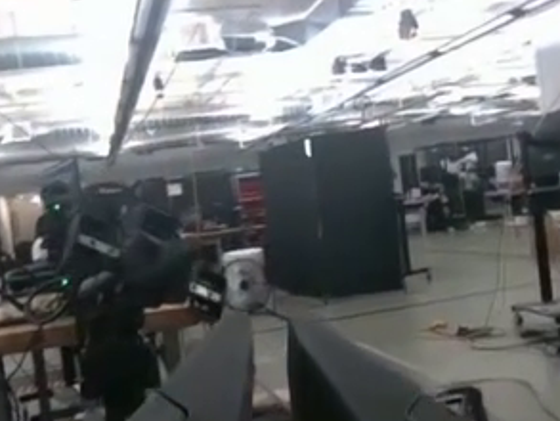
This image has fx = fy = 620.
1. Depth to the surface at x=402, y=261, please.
547.7 centimetres
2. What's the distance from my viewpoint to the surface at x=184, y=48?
552.8 centimetres
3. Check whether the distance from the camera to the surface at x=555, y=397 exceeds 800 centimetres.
no
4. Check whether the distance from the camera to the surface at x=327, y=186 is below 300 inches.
yes
